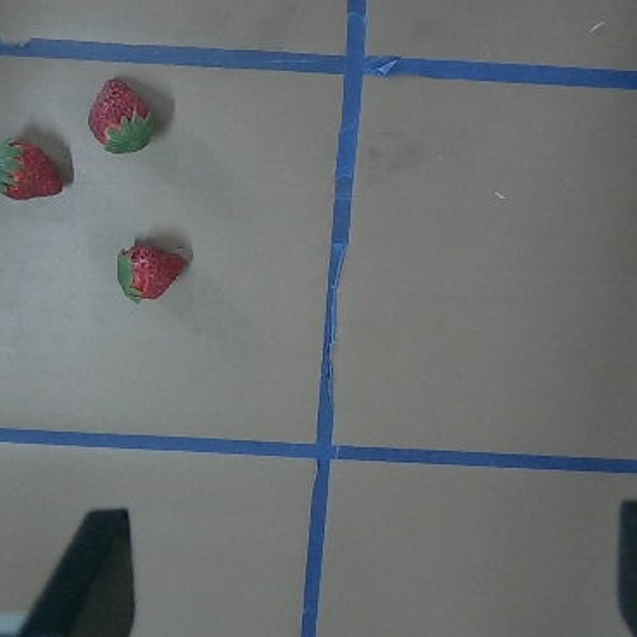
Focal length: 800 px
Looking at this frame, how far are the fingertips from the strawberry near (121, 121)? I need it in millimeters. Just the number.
296
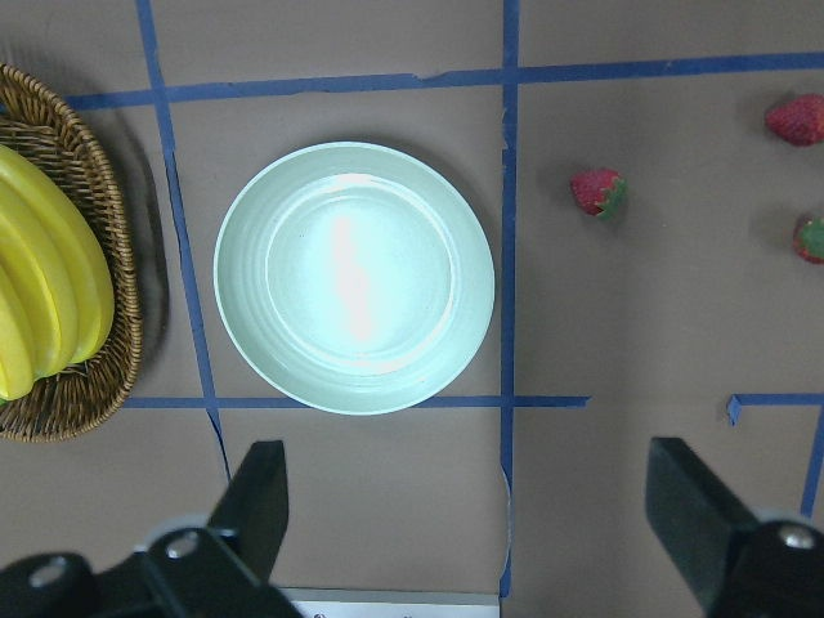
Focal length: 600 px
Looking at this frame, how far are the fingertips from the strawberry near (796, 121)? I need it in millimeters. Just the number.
335
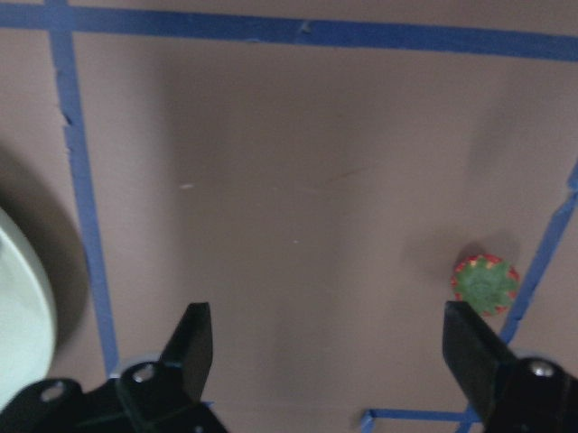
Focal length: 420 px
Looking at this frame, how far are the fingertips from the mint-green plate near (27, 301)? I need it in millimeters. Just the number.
161
